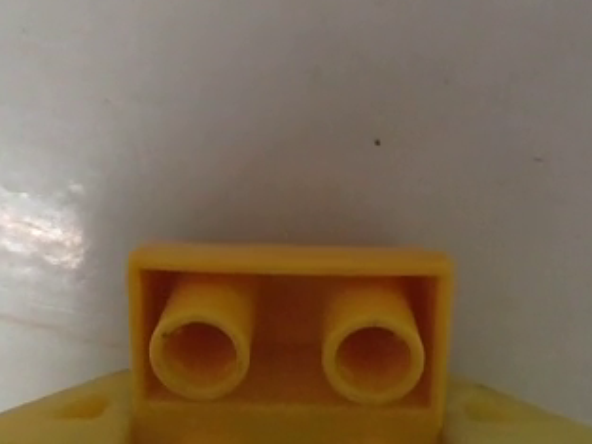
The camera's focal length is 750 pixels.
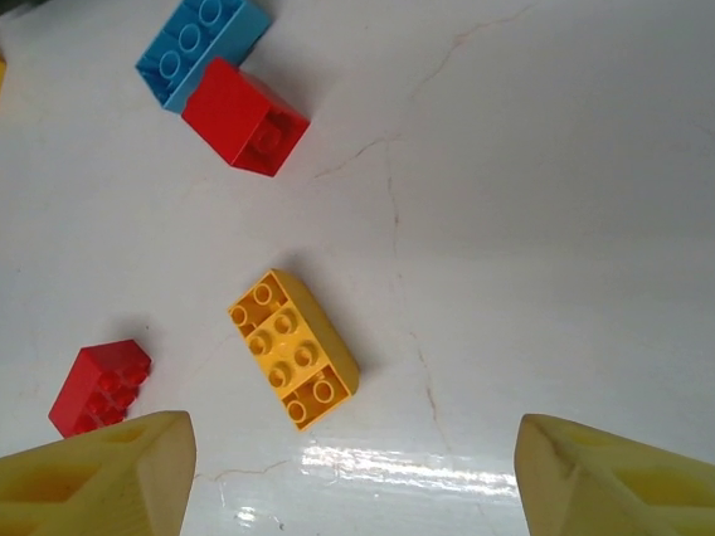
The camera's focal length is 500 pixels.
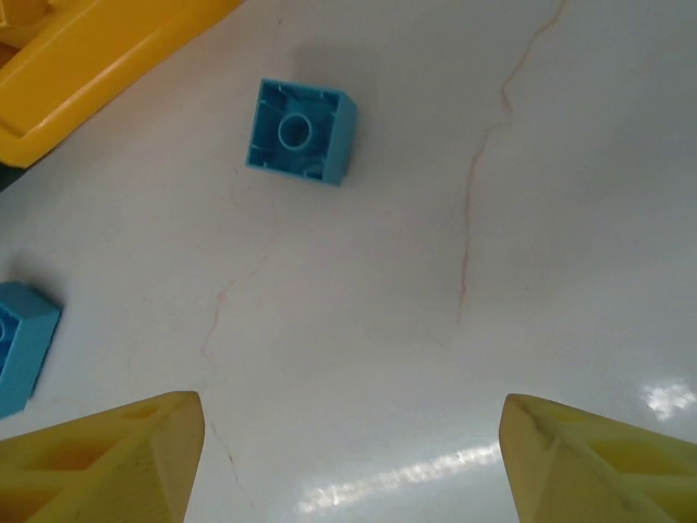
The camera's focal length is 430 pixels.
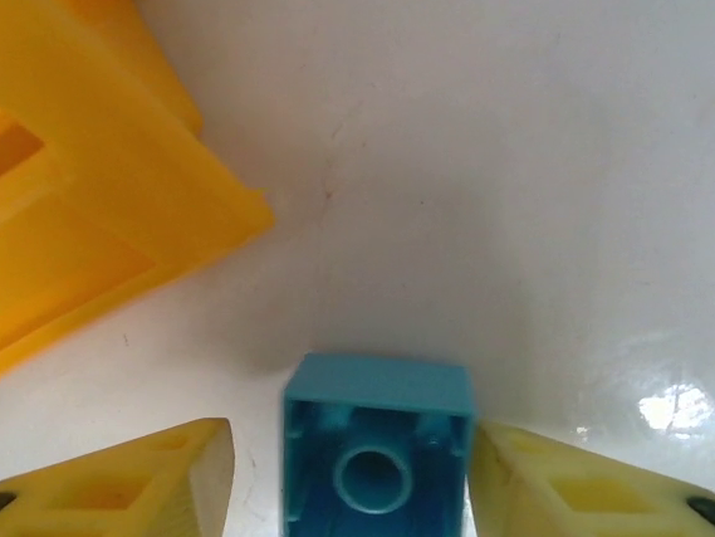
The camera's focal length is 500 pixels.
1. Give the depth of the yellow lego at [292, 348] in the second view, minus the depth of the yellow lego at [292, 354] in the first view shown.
0.128 meters.
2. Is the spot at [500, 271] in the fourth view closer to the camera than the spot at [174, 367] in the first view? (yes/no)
No.
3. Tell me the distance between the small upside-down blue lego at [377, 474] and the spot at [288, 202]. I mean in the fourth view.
Approximately 0.053 meters.
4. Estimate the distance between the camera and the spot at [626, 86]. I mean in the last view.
Approximately 0.086 meters.
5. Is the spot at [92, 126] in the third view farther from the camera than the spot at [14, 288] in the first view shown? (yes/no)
Yes.
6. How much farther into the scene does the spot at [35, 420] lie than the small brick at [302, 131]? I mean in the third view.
Approximately 0.075 meters.
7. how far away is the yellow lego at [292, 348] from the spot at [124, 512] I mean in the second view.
Approximately 0.140 meters.
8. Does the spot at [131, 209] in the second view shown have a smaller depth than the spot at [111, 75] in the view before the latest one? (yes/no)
No.
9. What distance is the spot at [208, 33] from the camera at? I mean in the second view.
Approximately 0.226 meters.
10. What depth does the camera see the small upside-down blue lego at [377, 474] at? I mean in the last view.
Approximately 0.084 meters.
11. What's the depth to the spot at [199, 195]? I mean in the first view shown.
Approximately 0.091 meters.
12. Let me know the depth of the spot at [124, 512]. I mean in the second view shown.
Approximately 0.068 meters.
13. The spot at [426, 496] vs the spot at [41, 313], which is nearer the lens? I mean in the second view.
The spot at [426, 496].
